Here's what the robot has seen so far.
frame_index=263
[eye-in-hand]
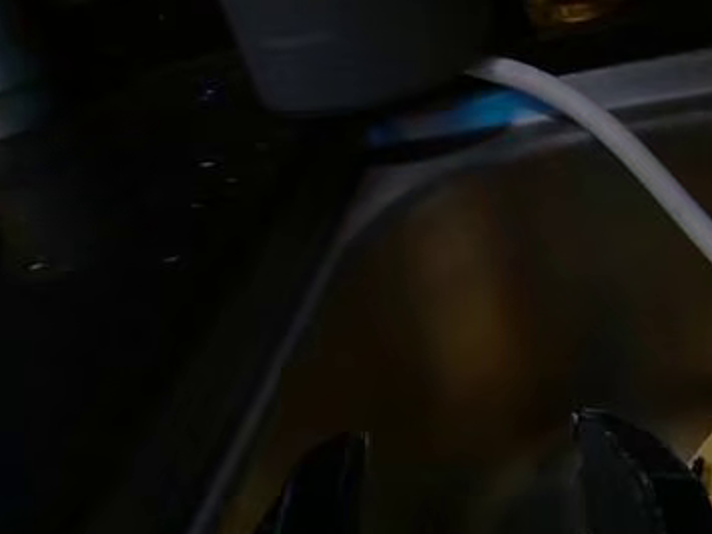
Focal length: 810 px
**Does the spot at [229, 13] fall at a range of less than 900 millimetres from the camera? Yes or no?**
Yes.

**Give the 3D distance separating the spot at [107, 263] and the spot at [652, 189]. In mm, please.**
About 208 millimetres.

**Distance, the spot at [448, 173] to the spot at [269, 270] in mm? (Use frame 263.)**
About 104 millimetres.

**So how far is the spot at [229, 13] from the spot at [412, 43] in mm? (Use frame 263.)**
About 83 millimetres.

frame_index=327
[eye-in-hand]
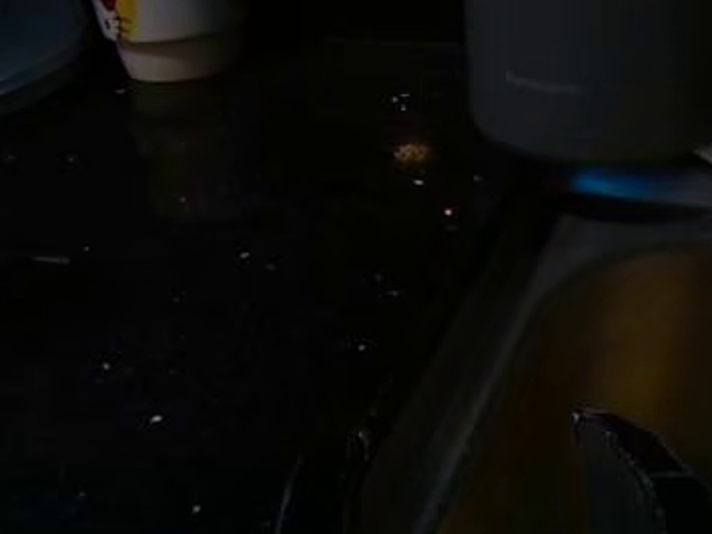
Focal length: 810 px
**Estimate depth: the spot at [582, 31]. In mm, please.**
About 299 millimetres.

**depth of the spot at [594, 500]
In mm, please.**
About 101 millimetres.

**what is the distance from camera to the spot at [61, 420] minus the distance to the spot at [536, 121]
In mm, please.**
About -107 millimetres.

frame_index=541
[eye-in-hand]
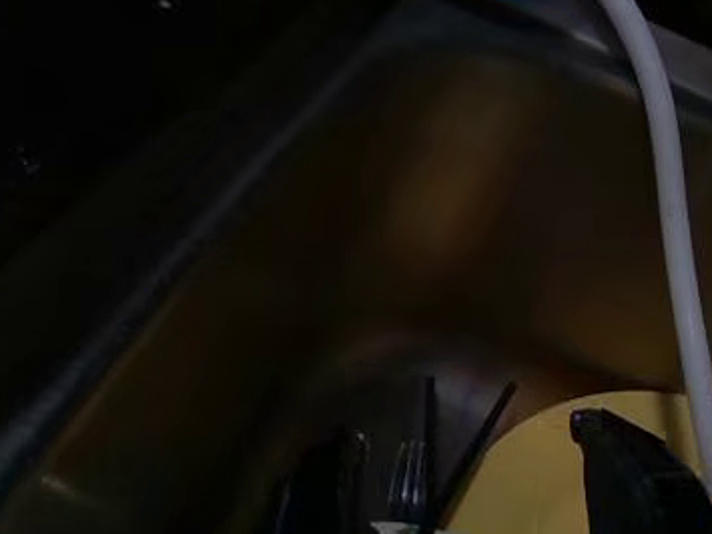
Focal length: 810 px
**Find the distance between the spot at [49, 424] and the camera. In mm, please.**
About 150 millimetres.

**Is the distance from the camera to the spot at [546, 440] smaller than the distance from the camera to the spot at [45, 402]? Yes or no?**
No.

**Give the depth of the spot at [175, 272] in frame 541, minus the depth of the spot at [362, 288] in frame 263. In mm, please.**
-133 millimetres.

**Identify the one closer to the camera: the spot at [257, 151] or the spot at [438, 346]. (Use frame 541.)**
The spot at [257, 151].

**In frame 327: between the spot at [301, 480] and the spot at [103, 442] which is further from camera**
The spot at [103, 442].

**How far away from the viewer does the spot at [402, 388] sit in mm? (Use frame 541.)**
About 402 millimetres.

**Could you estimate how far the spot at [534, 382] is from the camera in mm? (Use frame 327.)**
About 308 millimetres.

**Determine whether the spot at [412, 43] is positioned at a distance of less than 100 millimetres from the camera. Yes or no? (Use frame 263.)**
No.

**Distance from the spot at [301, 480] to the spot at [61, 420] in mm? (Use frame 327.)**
About 145 millimetres.

